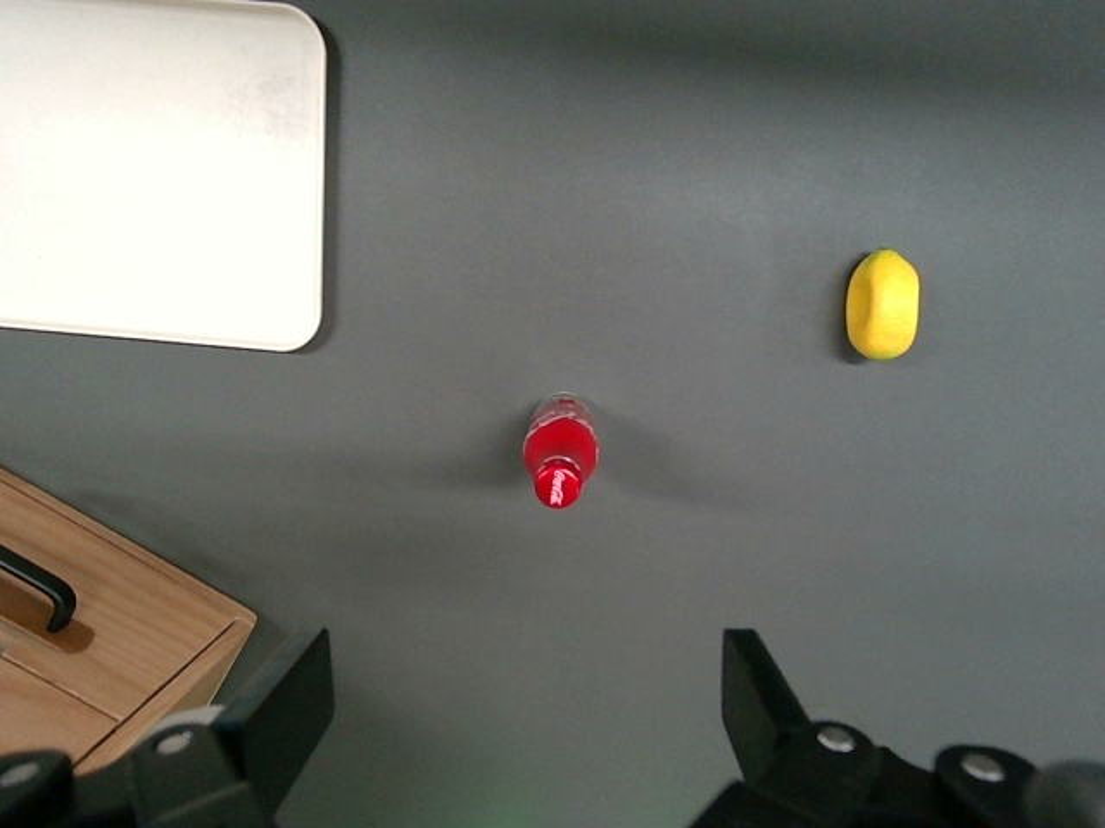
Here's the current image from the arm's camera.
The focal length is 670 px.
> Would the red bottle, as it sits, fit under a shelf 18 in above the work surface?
Yes.
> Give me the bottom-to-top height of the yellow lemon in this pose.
Around 2 in.
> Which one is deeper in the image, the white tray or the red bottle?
The white tray.
